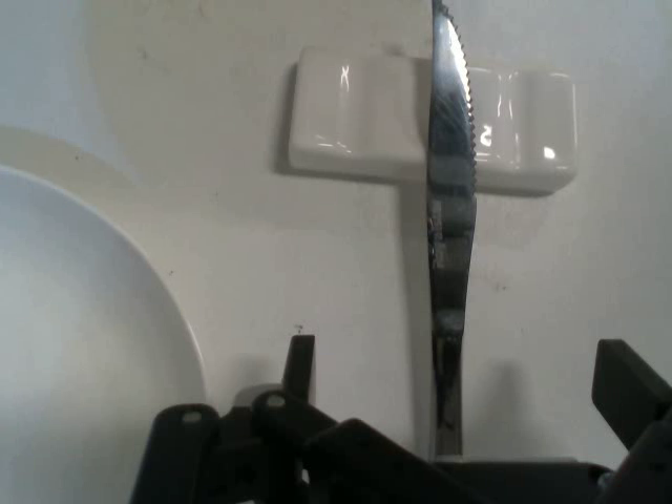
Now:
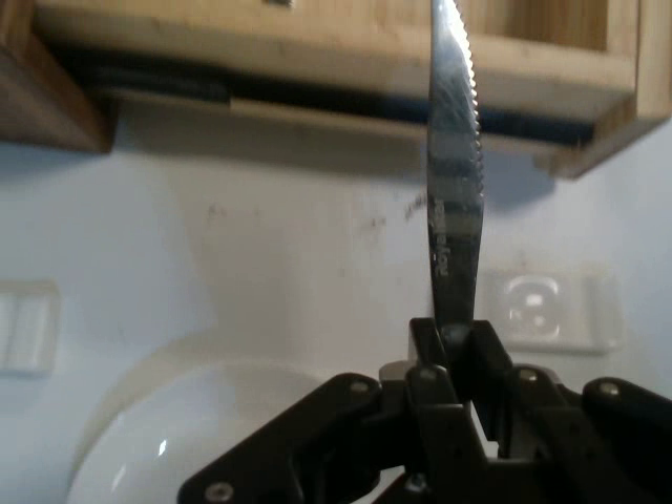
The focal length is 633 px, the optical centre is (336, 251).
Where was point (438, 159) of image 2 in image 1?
moved
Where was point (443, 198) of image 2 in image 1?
moved
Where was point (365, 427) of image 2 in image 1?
moved
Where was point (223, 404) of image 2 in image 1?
out of view
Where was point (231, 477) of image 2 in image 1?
on the gripper
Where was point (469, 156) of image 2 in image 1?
moved
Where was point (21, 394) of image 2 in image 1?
out of view
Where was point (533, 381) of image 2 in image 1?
on the gripper
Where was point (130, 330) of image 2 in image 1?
out of view
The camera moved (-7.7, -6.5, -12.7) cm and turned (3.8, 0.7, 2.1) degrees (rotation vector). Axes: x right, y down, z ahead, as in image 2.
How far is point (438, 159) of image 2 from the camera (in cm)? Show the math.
In image 1: it moved, so can't triangulate
Estimated depth ≈ 17.5 cm
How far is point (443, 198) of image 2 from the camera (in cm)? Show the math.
In image 1: it moved, so can't triangulate
Estimated depth ≈ 17.6 cm
